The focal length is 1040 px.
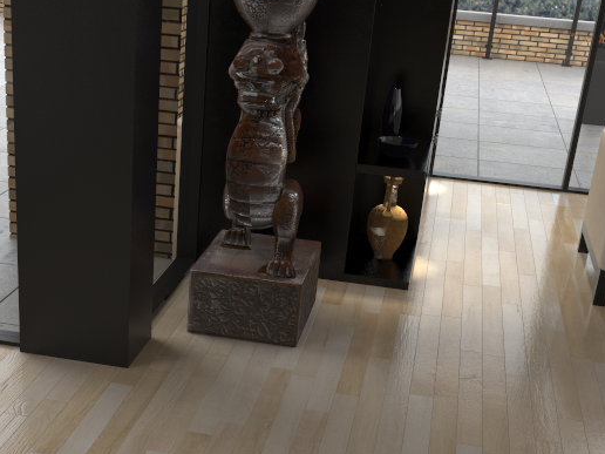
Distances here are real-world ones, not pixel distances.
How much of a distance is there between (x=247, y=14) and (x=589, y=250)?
2588mm

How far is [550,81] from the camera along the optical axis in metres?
7.76

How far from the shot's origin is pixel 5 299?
443cm

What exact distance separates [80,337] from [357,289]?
172 cm

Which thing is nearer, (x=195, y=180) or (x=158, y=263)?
(x=158, y=263)

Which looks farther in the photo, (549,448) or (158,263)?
(158,263)

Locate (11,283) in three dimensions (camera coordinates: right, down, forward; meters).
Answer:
(-1.25, 0.24, 4.40)

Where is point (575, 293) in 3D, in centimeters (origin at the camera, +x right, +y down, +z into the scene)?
(147, 37, 574)

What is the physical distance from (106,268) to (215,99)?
4.96ft

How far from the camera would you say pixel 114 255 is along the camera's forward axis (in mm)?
4180

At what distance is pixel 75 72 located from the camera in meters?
4.00

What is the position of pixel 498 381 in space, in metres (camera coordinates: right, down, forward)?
(0.86, 0.67, 4.54)

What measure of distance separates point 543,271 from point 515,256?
10.6 inches

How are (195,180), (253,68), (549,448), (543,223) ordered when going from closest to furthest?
(549,448) < (253,68) < (195,180) < (543,223)

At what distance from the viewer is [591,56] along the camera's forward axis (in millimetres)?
7618

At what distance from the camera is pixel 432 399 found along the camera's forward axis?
4303mm

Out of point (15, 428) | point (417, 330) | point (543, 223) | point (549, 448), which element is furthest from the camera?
point (543, 223)

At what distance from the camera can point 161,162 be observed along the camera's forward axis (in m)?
4.93

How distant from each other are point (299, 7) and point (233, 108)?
40.7 inches

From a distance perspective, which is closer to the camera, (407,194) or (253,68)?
(253,68)

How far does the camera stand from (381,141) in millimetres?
5706

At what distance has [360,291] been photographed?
5.48m

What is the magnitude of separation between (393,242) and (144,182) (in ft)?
6.36
